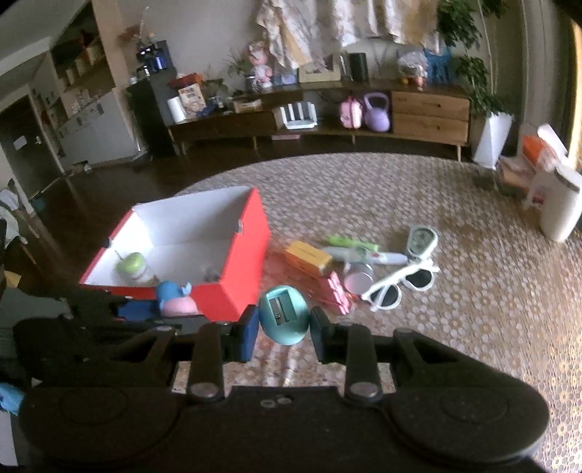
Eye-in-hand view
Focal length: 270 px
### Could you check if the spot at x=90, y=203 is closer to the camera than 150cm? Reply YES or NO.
NO

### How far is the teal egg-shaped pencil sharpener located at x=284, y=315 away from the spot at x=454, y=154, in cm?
Straight line: 189.2cm.

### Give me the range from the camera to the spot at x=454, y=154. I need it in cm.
Depth: 148.7cm.

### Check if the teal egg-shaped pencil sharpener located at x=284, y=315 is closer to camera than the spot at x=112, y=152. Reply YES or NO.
YES

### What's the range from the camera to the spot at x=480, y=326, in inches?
Approximately 11.2in.

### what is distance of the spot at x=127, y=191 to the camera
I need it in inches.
86.7in from the camera.

